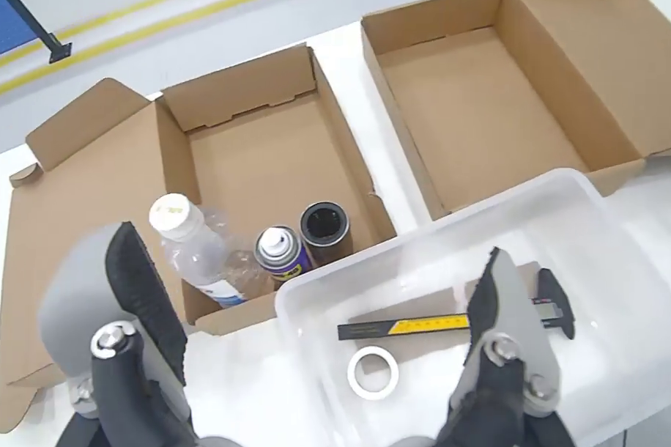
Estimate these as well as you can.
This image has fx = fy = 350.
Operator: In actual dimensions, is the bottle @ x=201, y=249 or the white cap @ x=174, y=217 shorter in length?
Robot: the white cap
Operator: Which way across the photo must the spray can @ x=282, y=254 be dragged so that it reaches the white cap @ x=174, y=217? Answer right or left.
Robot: left
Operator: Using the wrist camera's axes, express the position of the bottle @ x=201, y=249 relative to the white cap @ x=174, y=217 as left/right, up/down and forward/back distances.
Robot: right by 0.9 cm; down by 2.3 cm; forward by 2.6 cm
